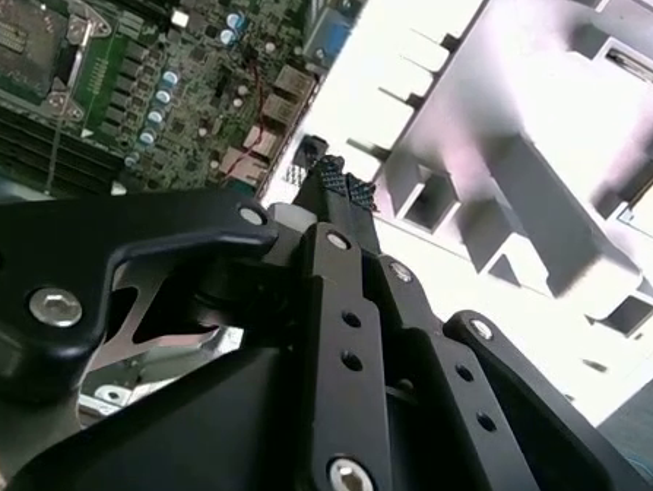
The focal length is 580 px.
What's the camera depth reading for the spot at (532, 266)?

~16.7 inches

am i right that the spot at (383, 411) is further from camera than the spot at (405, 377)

No

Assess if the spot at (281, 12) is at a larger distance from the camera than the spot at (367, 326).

Yes

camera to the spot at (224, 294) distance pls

~4.2 inches

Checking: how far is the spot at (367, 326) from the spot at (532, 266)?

~14.1 inches

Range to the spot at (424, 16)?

~13.2 inches

